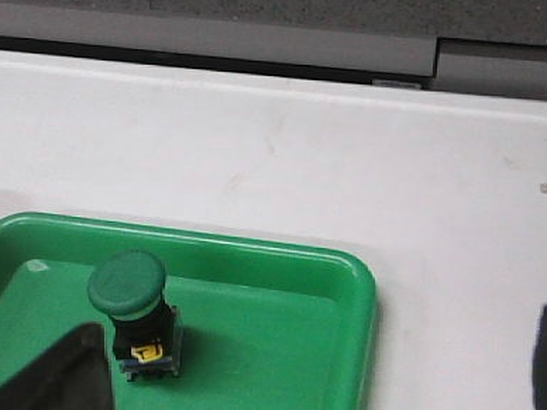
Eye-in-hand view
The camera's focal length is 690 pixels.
### How far are the fingers' ends from the green button, in mm? Don't use digits.
two hundred forty-eight millimetres

